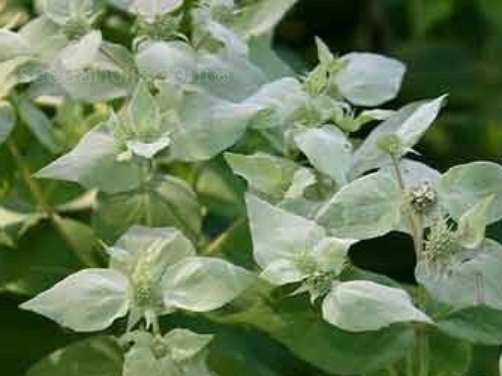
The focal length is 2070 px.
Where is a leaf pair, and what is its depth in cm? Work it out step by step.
Pixel: (143, 283)
Edges: (23, 304), (251, 274)
Span in pixels = √((251 - 23)² + (304 - 274)²) = 230 px
True span ≈ 5.8 cm
Distance = focal length × true span / span in pixels = 2070 × 5.8 / 230 = 52.2 cm
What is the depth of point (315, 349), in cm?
53.6
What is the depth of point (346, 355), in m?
0.534
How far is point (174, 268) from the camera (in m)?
0.519
